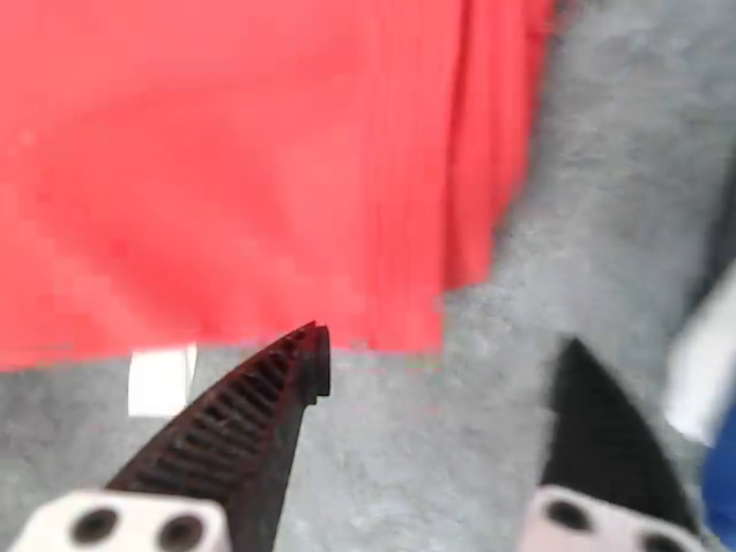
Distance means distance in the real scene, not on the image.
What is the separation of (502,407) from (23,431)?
17.5cm

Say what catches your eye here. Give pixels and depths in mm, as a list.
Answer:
- white tag [162,380]: 182 mm

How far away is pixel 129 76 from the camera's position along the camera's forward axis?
13.8cm

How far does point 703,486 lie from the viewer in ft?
0.39

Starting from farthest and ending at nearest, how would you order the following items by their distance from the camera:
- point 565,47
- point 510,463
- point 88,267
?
point 510,463, point 88,267, point 565,47

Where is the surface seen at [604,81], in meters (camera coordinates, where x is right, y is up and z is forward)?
(0.060, 0.049, 0.134)

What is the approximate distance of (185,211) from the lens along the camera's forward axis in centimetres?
15.4

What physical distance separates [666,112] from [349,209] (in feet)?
0.28

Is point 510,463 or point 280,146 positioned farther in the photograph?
point 510,463

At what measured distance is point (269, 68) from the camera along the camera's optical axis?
0.14m

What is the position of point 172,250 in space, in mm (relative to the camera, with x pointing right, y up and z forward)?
(-60, 8, 160)

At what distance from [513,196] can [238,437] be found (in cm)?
9.8

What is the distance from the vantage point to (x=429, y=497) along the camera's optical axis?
0.651 feet

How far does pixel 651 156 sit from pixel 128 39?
14.0 centimetres

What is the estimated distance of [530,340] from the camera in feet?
0.55

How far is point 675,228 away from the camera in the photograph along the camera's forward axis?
14.9cm

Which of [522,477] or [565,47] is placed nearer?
[565,47]

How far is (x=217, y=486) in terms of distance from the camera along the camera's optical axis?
82 millimetres
